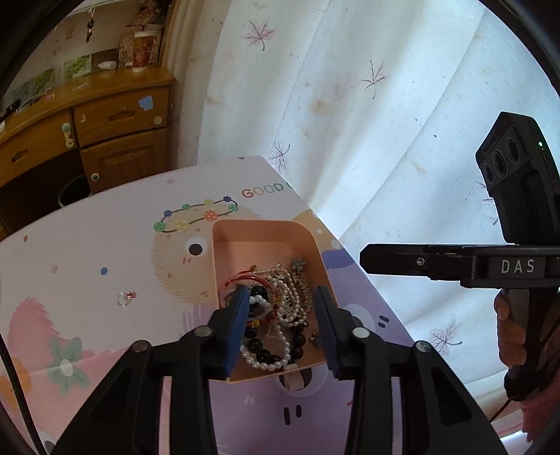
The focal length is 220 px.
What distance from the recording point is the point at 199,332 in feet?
0.247

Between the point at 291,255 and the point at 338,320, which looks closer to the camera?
the point at 338,320

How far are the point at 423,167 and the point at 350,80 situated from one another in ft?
0.486

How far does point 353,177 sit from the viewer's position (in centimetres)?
33.7

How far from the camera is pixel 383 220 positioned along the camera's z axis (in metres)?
0.262

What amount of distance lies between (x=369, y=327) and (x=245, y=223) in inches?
8.82

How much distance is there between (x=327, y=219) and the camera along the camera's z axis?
37.0cm

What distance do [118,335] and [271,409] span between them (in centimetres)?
18.2

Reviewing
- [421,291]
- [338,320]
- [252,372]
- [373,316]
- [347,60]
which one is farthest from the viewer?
[373,316]

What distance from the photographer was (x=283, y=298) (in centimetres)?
22.6

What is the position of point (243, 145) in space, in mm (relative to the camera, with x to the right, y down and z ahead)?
(-79, -208, 450)

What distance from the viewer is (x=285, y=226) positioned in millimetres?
283

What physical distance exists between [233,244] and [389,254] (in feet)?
0.683

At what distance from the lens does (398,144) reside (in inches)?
10.28

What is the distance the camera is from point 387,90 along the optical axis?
0.234m

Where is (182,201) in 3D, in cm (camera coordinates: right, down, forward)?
(-14.7, -5.4, 30.1)

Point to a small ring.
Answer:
[126, 298]

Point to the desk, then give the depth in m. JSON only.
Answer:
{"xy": [105, 245], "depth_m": 0.217}

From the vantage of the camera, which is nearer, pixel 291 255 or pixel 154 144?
pixel 291 255
